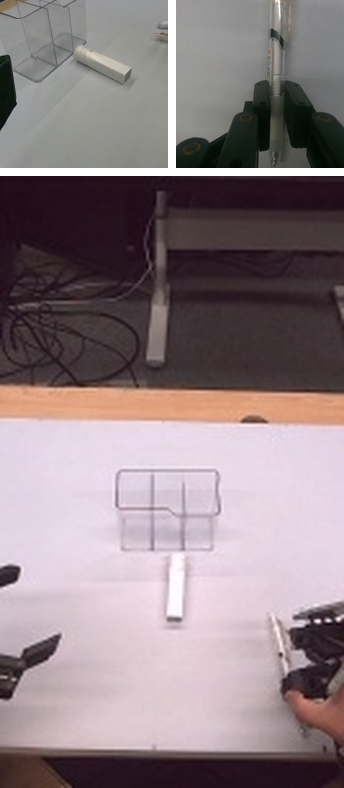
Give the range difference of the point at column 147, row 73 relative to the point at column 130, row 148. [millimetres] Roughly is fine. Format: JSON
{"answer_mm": 81}

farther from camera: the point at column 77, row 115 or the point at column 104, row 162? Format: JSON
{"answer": "point at column 77, row 115"}

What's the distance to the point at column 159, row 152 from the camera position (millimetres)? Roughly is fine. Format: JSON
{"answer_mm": 211}

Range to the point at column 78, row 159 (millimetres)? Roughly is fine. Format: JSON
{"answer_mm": 213}

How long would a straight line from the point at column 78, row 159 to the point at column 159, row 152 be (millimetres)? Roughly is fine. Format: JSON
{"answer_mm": 83}

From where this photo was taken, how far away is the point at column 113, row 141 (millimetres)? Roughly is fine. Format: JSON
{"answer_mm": 224}

